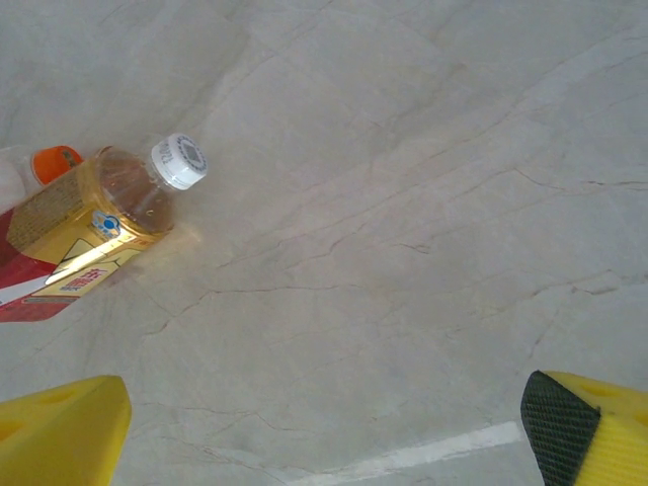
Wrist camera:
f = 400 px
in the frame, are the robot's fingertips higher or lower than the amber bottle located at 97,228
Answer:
In the frame, the robot's fingertips appear lower than the amber bottle located at 97,228.
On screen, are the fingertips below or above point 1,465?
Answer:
In the frame, the fingertips are above point 1,465.
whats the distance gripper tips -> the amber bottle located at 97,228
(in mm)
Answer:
I'd put it at 190 mm.
